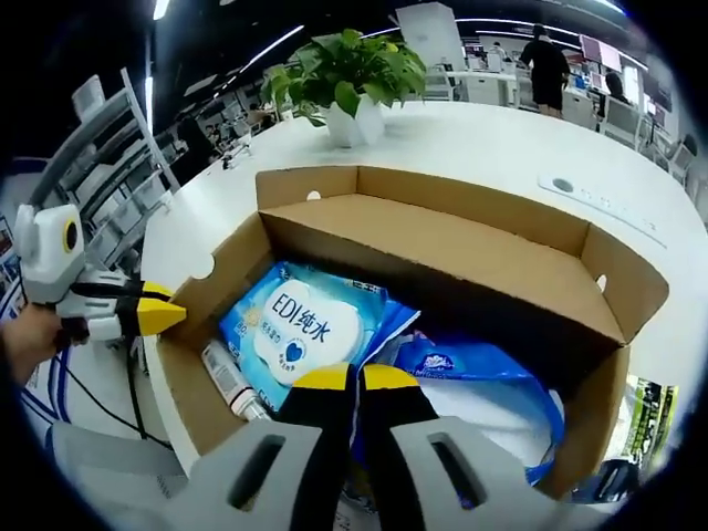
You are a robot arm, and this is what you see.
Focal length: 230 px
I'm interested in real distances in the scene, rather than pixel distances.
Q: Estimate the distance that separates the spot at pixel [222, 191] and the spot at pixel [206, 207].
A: ~7.3 cm
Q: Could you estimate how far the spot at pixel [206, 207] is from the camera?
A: 58.0 cm.
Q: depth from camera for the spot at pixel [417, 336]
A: It's roughly 13.0 cm from the lens.
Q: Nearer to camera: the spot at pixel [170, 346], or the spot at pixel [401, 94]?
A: Going with the spot at pixel [170, 346].
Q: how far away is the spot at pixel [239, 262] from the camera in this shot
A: Its depth is about 20.4 cm.
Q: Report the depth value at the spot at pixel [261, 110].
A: Roughly 440.5 cm from the viewpoint.
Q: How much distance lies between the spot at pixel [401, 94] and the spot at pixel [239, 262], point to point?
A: Looks like 49.6 cm.
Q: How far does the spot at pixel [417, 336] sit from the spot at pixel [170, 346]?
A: ~19.9 cm
